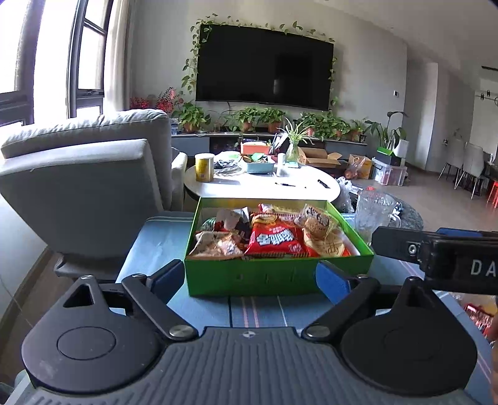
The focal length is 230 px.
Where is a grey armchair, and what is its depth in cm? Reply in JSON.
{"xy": [85, 183], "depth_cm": 46.6}
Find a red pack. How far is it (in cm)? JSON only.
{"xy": [275, 236], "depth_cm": 33.8}
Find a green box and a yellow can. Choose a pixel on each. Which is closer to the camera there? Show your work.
Green box: at (251, 276), depth ≈ 30.0 cm
Yellow can: at (204, 160), depth ≈ 97.0 cm
Compare the depths: 30.0 < 97.0
Closer to the camera: green box
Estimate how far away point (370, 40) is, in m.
2.24
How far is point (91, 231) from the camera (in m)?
0.62
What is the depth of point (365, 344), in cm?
5.0
